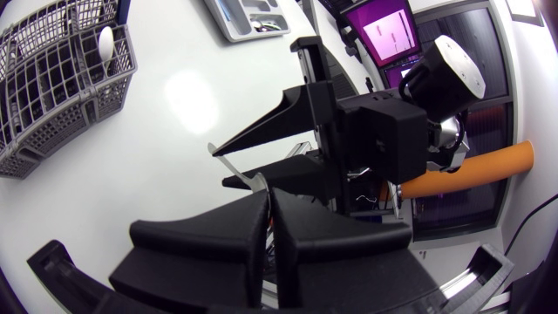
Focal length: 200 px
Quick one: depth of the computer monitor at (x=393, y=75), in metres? 1.422
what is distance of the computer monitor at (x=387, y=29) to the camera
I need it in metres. 0.989
